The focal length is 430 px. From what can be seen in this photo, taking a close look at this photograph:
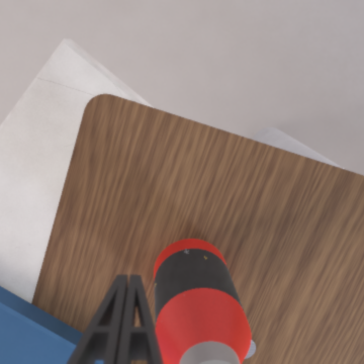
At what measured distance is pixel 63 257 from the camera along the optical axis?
0.954ft

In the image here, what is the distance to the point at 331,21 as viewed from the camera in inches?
41.04

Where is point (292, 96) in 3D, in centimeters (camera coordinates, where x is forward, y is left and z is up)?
(108.7, -27.6, 21.4)

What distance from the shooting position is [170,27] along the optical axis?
101.5 centimetres

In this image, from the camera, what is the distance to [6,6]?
3.182 feet

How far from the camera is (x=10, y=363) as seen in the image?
30.9 cm

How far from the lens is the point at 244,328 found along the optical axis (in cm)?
22.5

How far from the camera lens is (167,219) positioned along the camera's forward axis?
0.289 metres

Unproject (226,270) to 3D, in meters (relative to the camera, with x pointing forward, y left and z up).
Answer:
(0.271, -0.027, -0.055)

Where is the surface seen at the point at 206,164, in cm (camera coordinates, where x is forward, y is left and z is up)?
(28.0, -1.6, 1.1)

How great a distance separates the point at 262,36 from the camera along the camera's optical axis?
1039 millimetres

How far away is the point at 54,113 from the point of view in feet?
0.861
